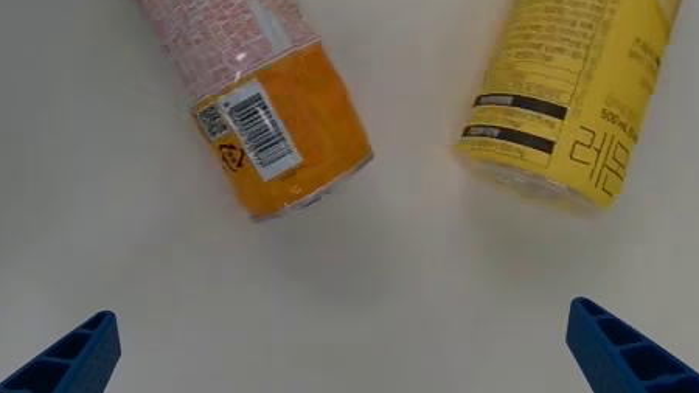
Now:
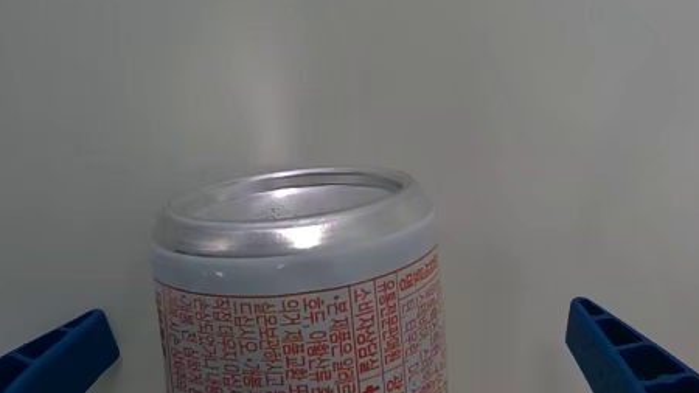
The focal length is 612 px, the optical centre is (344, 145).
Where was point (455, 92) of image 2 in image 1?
out of view
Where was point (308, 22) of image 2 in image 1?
out of view
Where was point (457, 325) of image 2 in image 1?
out of view
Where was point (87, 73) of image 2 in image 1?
out of view
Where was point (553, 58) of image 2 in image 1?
out of view
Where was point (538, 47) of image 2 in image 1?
out of view
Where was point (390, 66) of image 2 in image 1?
out of view
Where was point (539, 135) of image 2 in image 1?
out of view
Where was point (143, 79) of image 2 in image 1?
out of view
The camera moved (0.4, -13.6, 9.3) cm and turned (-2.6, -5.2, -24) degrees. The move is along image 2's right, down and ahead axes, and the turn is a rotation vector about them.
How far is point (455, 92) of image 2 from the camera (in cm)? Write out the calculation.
Match in image 1: out of view, so can't triangulate
Depth: about 14.4 cm
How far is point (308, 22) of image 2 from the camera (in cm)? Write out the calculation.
Match in image 1: out of view, so can't triangulate
Depth: about 13.7 cm
